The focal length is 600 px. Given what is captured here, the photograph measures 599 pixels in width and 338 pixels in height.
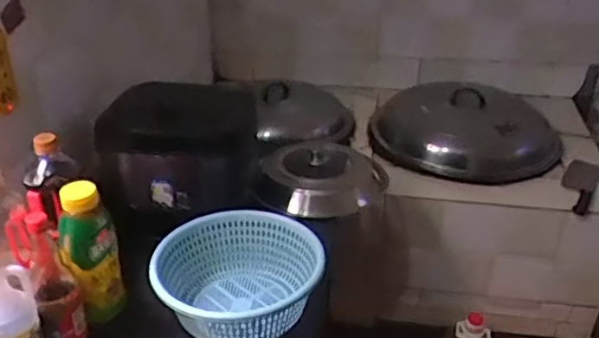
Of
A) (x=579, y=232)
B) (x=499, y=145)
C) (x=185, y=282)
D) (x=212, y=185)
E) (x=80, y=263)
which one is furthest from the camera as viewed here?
(x=499, y=145)

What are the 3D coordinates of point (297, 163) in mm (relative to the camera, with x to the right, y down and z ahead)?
(-5, -12, 1326)

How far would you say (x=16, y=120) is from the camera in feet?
3.357

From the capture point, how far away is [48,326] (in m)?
0.867

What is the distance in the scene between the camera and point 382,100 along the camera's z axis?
6.547ft

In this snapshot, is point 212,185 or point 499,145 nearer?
point 212,185

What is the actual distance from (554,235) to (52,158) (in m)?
1.161

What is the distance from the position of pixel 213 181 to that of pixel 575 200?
89.6cm

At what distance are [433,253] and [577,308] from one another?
415mm

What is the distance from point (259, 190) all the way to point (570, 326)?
3.176ft

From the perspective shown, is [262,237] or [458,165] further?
[458,165]

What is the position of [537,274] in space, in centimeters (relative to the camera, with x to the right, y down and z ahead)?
(61.1, 27.1, 154.8)

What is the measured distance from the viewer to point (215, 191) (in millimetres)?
1178

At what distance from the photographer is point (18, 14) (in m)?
0.990

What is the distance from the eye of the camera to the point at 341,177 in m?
1.349

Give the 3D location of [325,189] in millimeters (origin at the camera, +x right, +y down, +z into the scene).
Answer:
(55, 44, 1298)

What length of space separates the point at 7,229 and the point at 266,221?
1.364ft

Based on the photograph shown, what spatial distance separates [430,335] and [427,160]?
493 mm

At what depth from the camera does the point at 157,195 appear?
1.153m

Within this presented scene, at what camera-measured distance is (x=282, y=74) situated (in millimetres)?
2063

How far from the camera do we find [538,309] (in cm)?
159.9

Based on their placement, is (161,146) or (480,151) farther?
(480,151)

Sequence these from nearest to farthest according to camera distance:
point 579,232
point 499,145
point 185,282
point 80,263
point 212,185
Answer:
point 80,263, point 185,282, point 212,185, point 579,232, point 499,145
